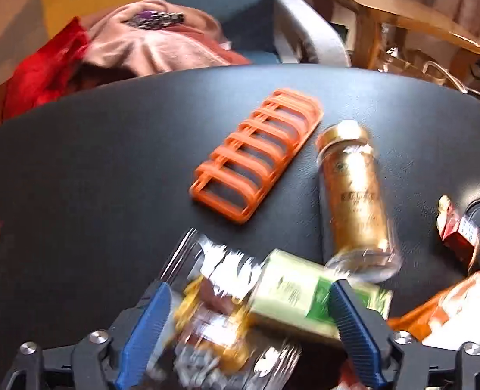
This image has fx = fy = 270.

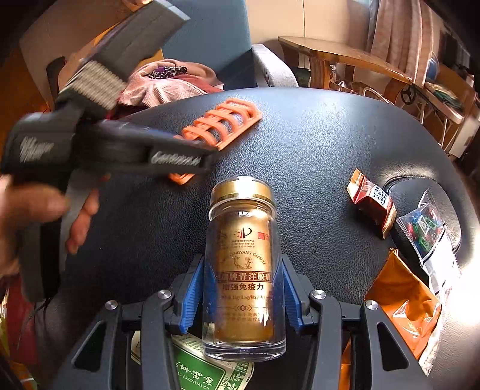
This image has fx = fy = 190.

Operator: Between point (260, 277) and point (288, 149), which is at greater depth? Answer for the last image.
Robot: Point (288, 149)
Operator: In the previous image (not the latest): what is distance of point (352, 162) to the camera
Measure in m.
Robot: Around 0.163m
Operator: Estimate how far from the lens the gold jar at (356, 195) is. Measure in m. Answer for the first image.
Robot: Around 0.151m
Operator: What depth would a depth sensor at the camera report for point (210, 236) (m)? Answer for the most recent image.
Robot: Around 0.117m
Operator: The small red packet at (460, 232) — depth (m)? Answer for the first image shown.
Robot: Around 0.147m
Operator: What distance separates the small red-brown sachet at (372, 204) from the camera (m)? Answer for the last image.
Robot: Around 0.126m
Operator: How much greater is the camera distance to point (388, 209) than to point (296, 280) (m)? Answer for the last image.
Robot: Around 0.026m
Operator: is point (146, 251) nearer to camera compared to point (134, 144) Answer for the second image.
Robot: No
